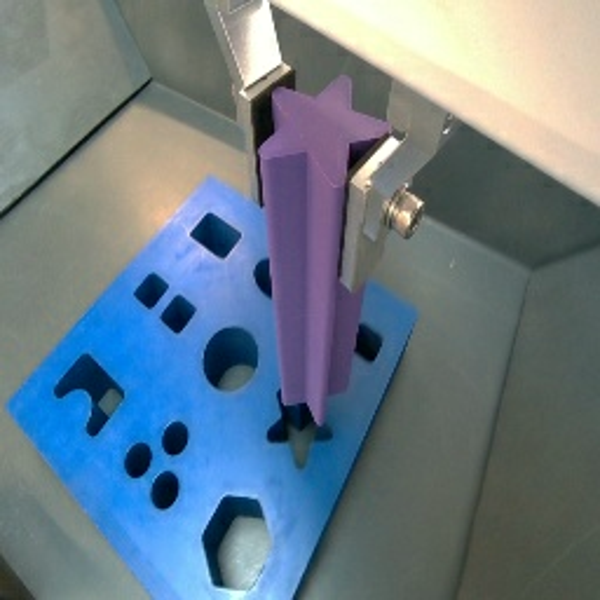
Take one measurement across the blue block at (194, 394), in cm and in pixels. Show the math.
Actual span ≈ 23.0 cm
Edges: (81, 320), (341, 491)
Span in the image = √((341 − 81)² + (491 − 320)²) = 311 px
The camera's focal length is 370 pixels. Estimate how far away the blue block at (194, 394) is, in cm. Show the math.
Distance from the camera = focal length × actual span ÷ span in the image = 370 × 23.0 ÷ 311 = 27.4 cm
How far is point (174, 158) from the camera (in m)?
0.466
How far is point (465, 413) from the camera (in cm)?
31.2
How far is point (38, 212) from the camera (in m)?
0.429
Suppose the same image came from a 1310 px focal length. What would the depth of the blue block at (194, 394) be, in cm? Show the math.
Distance from the camera = focal length × actual span ÷ span in the image = 1310 × 23.0 ÷ 311 = 96.9 cm
